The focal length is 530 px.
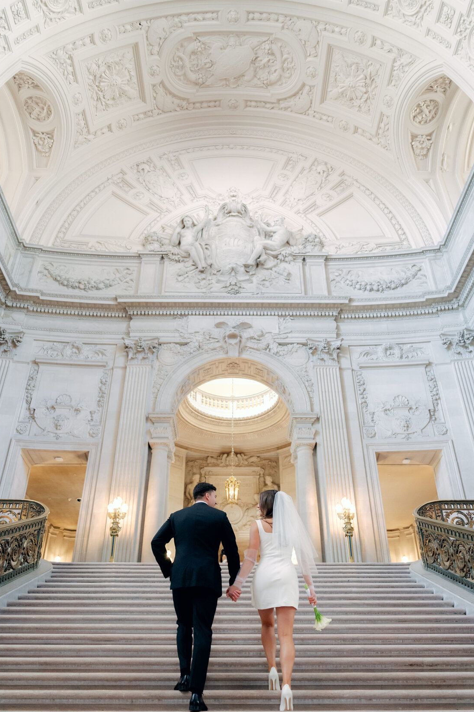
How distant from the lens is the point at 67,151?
1761 centimetres

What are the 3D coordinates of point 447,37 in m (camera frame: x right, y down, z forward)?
(5.49, -8.30, 13.98)

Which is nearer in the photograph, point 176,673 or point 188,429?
point 176,673

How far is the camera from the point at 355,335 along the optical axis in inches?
611

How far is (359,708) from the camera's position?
3746 mm

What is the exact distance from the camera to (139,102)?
18.4m

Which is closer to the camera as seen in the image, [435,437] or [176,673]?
[176,673]

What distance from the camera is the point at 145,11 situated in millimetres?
16143

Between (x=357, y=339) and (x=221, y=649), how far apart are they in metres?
11.6

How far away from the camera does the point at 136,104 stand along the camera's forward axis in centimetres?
1839

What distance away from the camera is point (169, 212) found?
1810cm

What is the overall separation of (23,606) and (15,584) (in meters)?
0.65

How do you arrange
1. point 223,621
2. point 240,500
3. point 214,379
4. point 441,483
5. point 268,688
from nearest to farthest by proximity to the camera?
1. point 268,688
2. point 223,621
3. point 441,483
4. point 214,379
5. point 240,500

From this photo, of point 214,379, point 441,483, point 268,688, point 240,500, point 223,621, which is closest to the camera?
point 268,688

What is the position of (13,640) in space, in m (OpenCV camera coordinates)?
(-2.20, 2.80, 5.17)

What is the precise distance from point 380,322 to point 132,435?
7.81m

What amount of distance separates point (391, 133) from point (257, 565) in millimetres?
16857

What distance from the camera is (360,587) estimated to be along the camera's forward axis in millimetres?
7297

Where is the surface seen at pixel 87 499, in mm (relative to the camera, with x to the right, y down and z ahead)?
(-3649, 3495, 12881)

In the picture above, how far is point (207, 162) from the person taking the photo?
63.5 ft

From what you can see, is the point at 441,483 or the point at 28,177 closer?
the point at 441,483

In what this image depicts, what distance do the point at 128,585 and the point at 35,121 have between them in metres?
15.0

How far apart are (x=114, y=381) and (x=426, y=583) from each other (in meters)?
9.80
